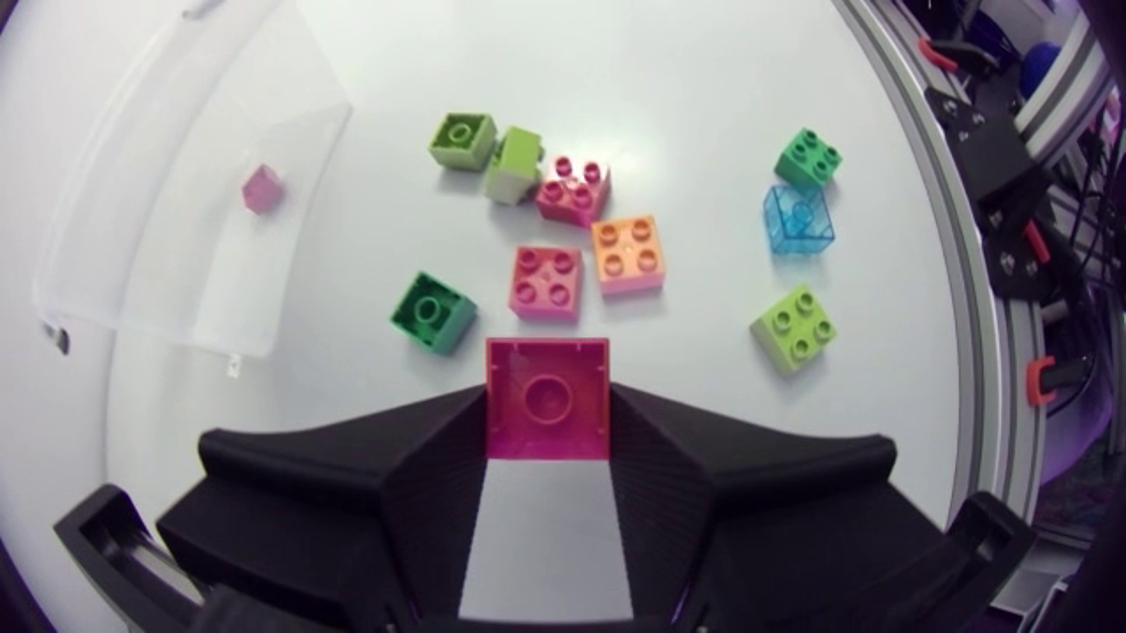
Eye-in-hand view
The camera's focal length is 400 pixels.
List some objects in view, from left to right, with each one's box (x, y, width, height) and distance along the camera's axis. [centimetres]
- pink toy block: [243, 165, 40, 50], 21.4 cm
- lime green toy block: [391, 273, 86, 82], 20.1 cm
- lime green toy block: [429, 113, 67, 58], 22.7 cm
- pink toy block: [486, 338, 123, 123], 10.2 cm
- lime green toy block: [486, 127, 56, 77], 19.7 cm
- pink toy block: [508, 246, 74, 76], 18.9 cm
- pink toy block: [535, 156, 76, 71], 20.3 cm
- orange toy block: [591, 216, 74, 79], 18.5 cm
- lime green toy block: [751, 285, 85, 90], 15.9 cm
- translucent blue toy block: [764, 186, 70, 69], 17.4 cm
- lime green toy block: [774, 128, 69, 58], 18.4 cm

